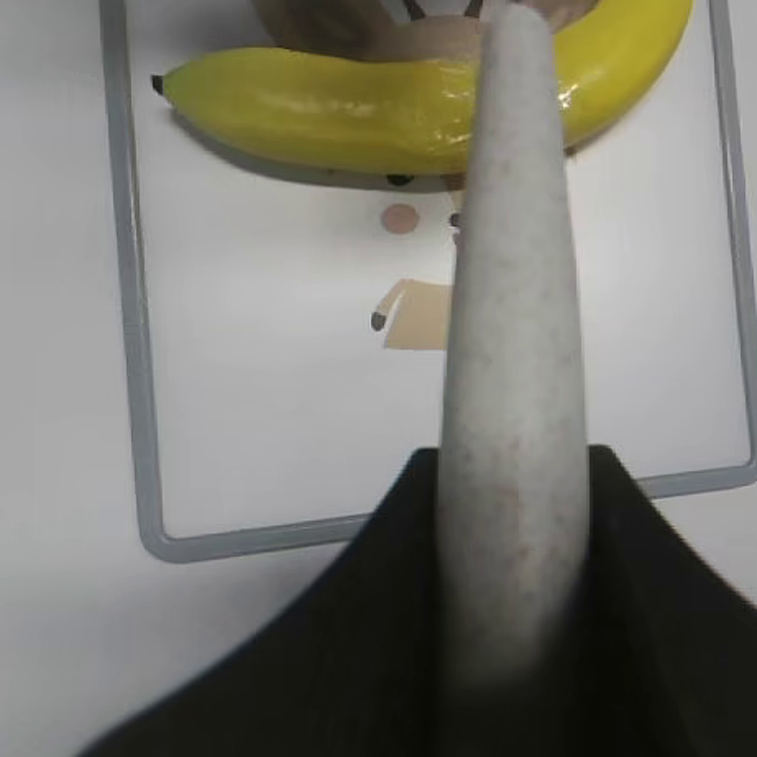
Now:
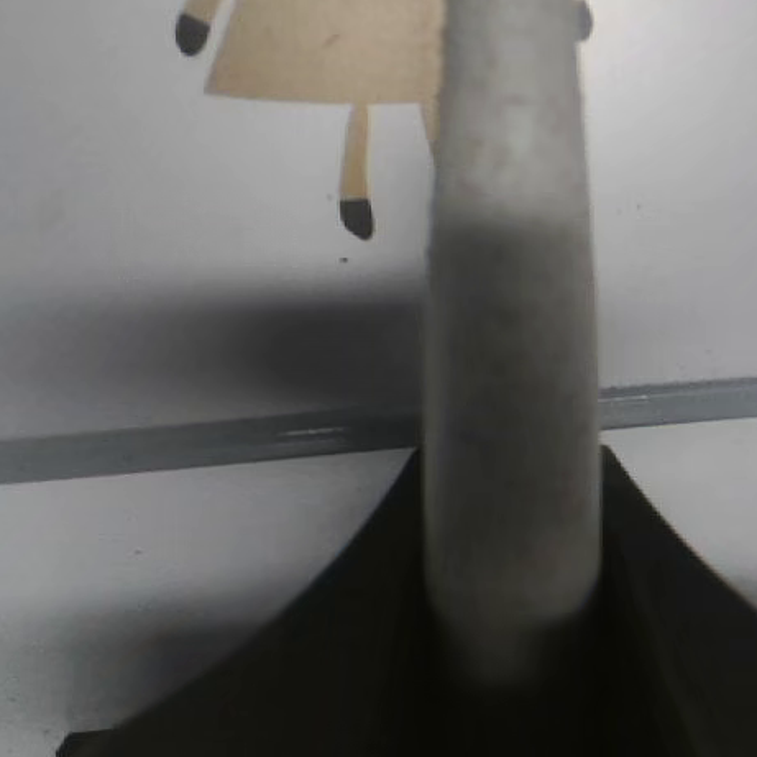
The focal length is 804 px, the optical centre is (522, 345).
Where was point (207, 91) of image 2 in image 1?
[384, 346]
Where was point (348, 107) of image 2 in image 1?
[450, 351]
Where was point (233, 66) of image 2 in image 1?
[397, 335]
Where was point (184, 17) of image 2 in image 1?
[375, 314]
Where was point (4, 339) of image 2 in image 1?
[274, 470]
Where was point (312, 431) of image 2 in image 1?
hidden
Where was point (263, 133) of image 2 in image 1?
[409, 365]
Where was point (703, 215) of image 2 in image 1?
[619, 396]
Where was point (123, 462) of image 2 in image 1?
[328, 536]
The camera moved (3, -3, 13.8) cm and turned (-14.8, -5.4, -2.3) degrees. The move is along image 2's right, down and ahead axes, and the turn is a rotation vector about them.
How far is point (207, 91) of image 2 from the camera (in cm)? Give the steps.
Same point in image 1: (384, 346)
Lens distortion: small
Without the rotation = (384, 346) rotated by (14.8, 5.4, 2.3) degrees = (462, 131)
Disparity in x = 462 - 207 = 255 px
Pixels from centre = 462 - 522 = -60 px
Depth = (focal length * move right - pixels from centre * move ahead) / disparity = (804 * 3 - (-60) * 13.8) / 255 = (2412 - (-828)) / 255 = 3240 / 255 = 12.7 cm
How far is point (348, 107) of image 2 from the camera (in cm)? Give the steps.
Same point in image 1: (450, 351)
Lens distortion: small
Without the rotation = (450, 351) rotated by (14.8, 5.4, 2.3) degrees = (529, 138)
Disparity in x = 529 - 348 = 181 px
Pixels from centre = 529 - 522 = 7 px
Depth = (focal length * move right - pixels from centre * move ahead) / disparity = (804 * 3 - 7 * 13.8) / 181 = (2412 - 96.6) / 181 = 2315.4 / 181 = 12.8 cm
